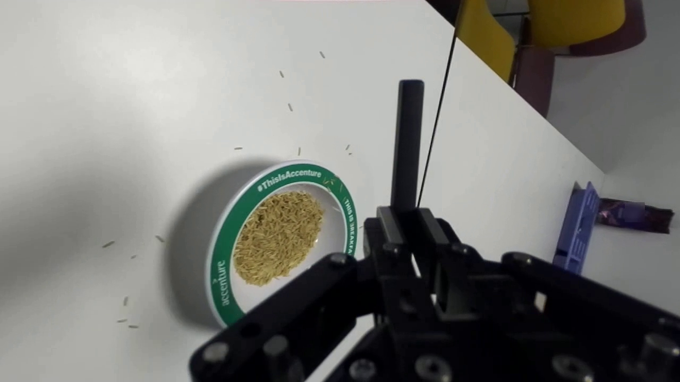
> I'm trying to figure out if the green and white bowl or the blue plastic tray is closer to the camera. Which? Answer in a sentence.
The green and white bowl is the nearer one.
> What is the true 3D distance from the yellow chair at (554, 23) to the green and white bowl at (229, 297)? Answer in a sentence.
It's about 53.1 in.
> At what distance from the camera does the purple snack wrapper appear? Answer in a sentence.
It's 57.1 in away.
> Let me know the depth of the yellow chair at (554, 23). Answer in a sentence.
The camera is 48.3 in from the yellow chair at (554, 23).
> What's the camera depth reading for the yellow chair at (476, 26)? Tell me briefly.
42.6 in from the camera.
